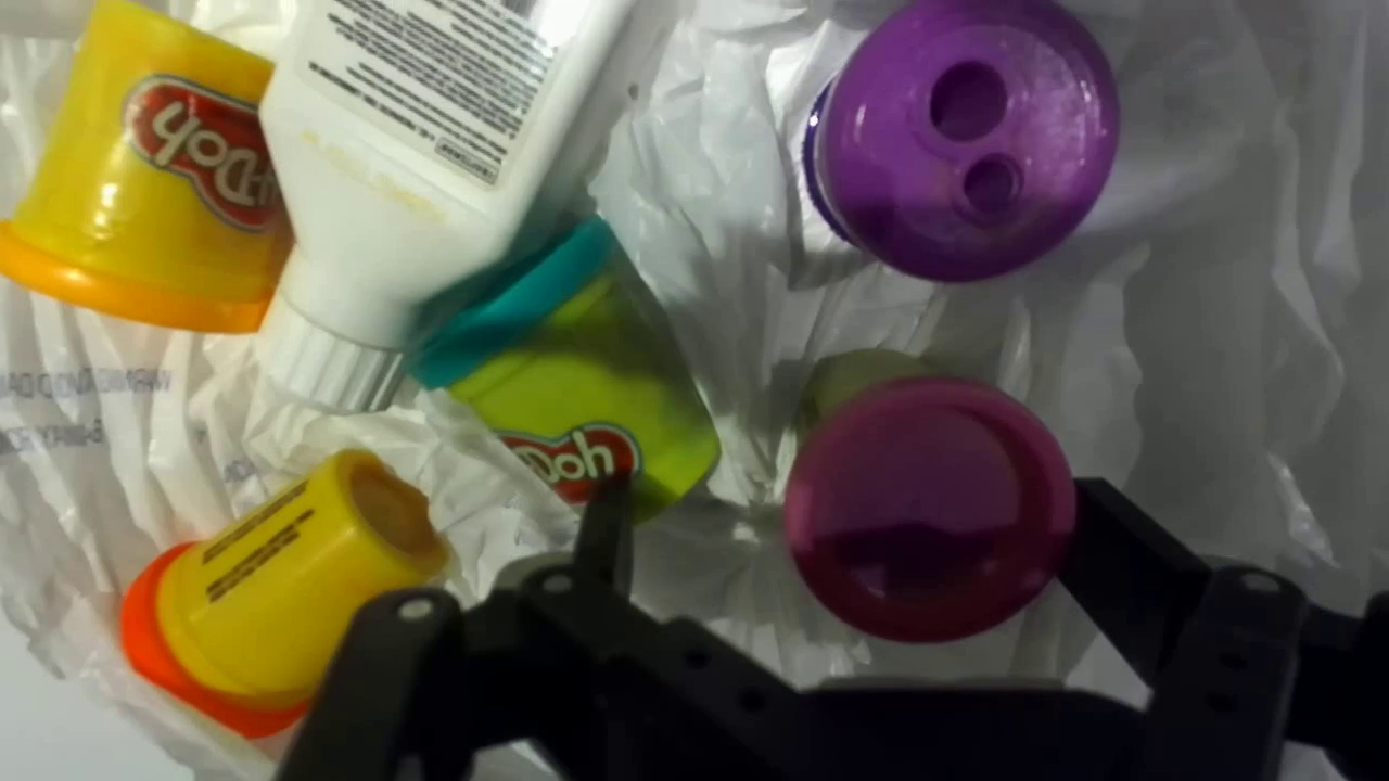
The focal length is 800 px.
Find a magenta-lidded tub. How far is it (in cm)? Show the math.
Pixel: (933, 509)
Edges: (784, 509), (1077, 509)
Size in the image = 1077 − 784 = 293 px
True size ≈ 5.2 cm
Distance = focal length × true size ÷ size in the image = 800 × 5.2 ÷ 293 = 14.2 cm
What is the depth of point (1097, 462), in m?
0.174
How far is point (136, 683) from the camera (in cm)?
17.1
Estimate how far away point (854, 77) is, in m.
0.125
